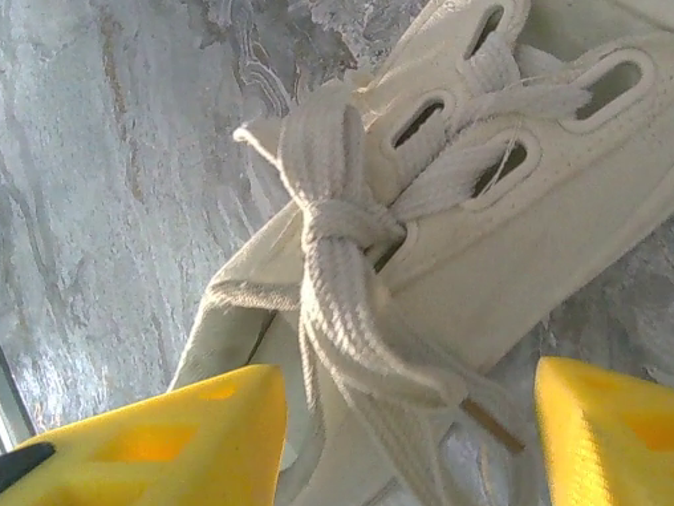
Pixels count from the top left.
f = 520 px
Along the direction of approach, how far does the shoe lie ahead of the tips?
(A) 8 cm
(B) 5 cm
(B)
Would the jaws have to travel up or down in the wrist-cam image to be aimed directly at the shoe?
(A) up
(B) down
(A)
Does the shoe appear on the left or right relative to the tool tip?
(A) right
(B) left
(A)
